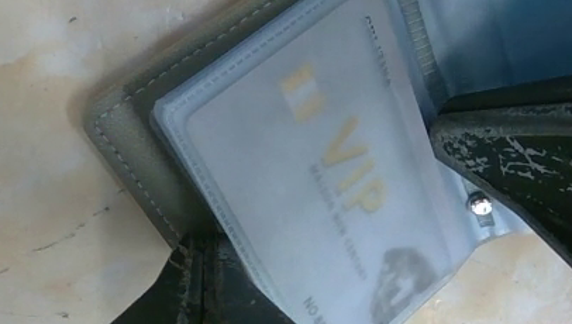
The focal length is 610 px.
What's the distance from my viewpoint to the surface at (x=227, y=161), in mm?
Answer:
It's roughly 131 mm from the lens.
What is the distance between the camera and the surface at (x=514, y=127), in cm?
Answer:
It's 13.8 cm away.
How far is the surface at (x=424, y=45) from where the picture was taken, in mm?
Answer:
Estimated at 153 mm.
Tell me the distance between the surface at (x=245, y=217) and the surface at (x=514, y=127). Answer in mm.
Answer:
61 mm or so.
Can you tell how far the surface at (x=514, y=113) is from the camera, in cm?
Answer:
Its depth is about 14.1 cm.
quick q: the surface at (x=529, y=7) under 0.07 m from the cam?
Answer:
No.
